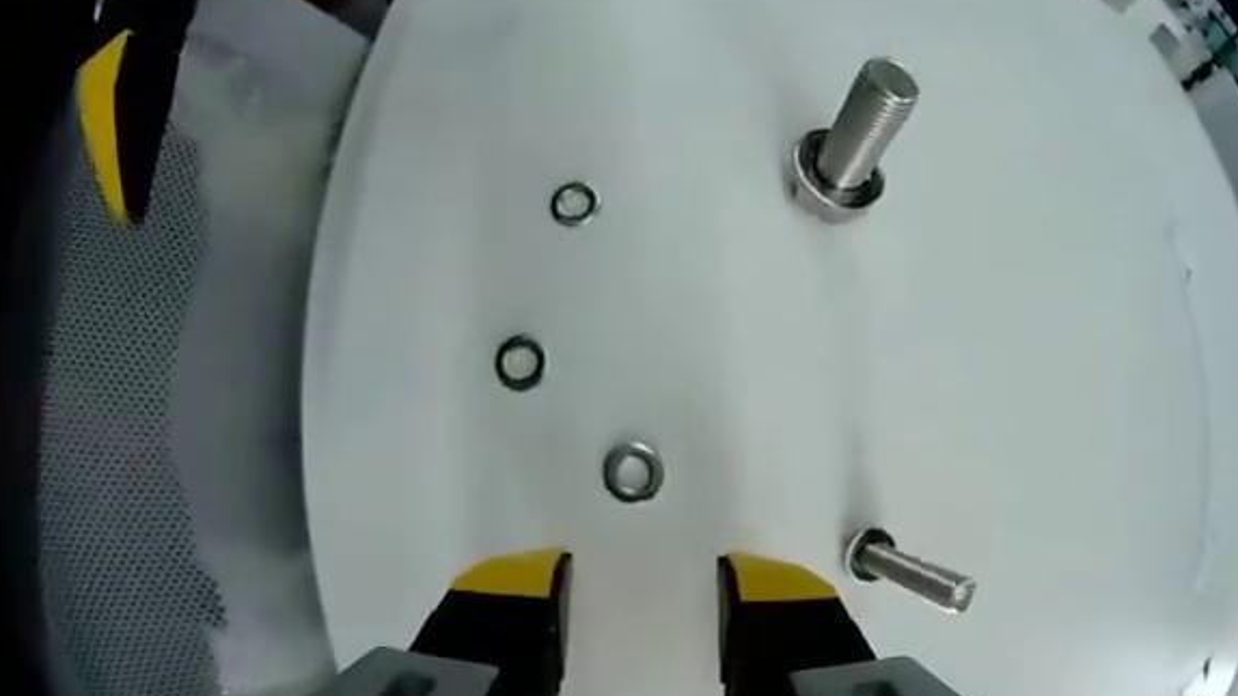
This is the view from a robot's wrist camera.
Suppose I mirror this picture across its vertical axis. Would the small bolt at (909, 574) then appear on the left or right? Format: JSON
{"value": "left"}
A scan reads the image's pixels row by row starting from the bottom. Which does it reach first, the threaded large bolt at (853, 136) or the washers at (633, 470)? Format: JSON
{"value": "the washers"}
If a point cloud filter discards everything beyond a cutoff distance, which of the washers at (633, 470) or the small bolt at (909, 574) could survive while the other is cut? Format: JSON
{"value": "the small bolt"}
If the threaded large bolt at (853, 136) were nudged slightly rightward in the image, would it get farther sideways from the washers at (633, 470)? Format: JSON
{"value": "yes"}
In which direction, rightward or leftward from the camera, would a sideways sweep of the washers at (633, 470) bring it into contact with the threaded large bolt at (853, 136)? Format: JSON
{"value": "rightward"}
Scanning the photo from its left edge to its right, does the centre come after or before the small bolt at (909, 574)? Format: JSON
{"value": "before"}
